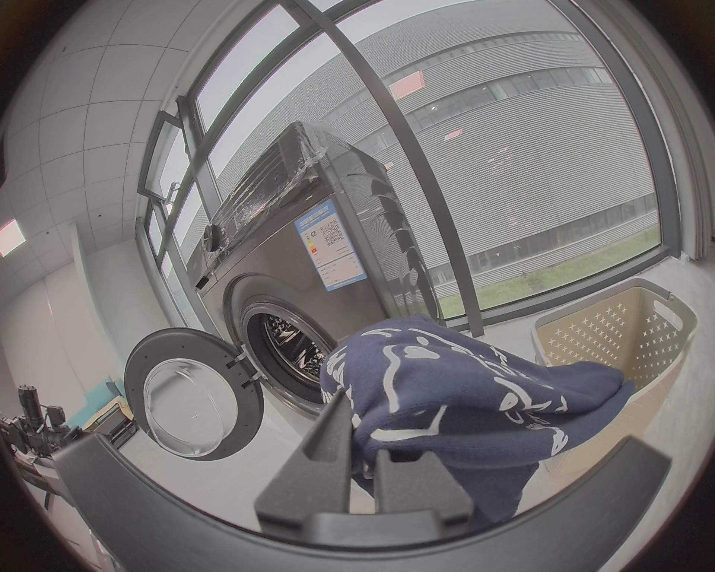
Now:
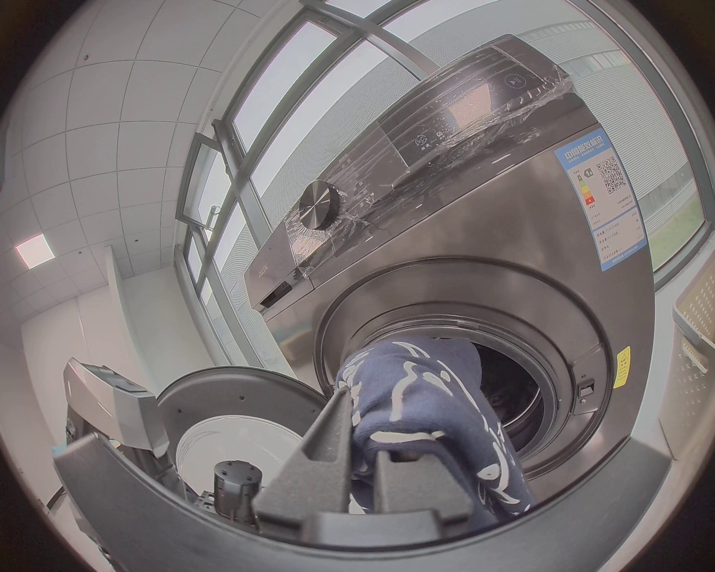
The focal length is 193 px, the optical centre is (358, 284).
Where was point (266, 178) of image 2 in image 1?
[222, 161]
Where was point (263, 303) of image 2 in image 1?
[196, 286]
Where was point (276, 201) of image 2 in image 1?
[230, 184]
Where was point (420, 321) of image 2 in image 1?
[259, 304]
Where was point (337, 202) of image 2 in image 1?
[218, 237]
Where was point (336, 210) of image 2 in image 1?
[218, 242]
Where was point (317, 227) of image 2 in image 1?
[210, 250]
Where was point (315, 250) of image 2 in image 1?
[211, 262]
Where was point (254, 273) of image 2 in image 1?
[191, 266]
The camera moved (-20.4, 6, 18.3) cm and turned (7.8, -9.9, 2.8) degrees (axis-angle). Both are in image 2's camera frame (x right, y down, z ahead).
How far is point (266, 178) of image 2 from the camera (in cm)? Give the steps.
Match in image 1: (222, 161)
Lens distortion: too large to triangulate
Depth by eye ≈ 138.5 cm
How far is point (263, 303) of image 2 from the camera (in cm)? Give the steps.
Match in image 1: (196, 286)
Lens distortion: too large to triangulate
Depth by eye ≈ 36.4 cm
